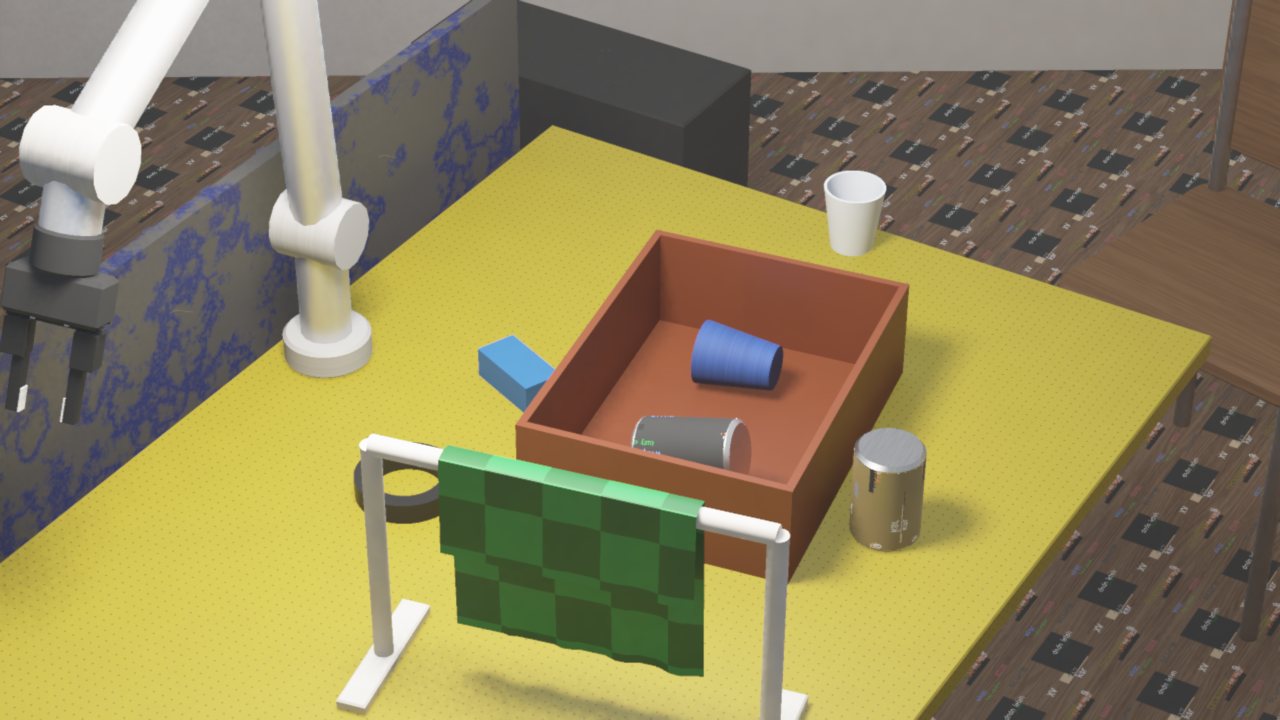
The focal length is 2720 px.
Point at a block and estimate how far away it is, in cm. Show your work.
Pixel: (513, 370)
Edges: (495, 388), (528, 347)
Size in the image = sqrt((528 - 495)**2 + (388 - 347)**2) = 53 px
Physical size ~ 6.0 cm
Depth = focal length * physical size / size in the image = 2720 * 6.0 / 53 = 307.9 cm
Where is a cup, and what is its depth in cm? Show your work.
Pixel: (853, 210)
Edges: (855, 171), (855, 255)
Size in the image = 255 - 171 = 84 px
Physical size ~ 10.3 cm
Depth = focal length * physical size / size in the image = 2720 * 10.3 / 84 = 333.5 cm
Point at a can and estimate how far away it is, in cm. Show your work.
Pixel: (887, 489)
Edges: (882, 550), (892, 428)
Size in the image = sqrt((892 - 882)**2 + (550 - 428)**2) = 122 px
Physical size ~ 12.7 cm
Depth = focal length * physical size / size in the image = 2720 * 12.7 / 122 = 283.1 cm
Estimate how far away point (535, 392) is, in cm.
299.7
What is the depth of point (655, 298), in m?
3.12
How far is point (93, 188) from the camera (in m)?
2.49
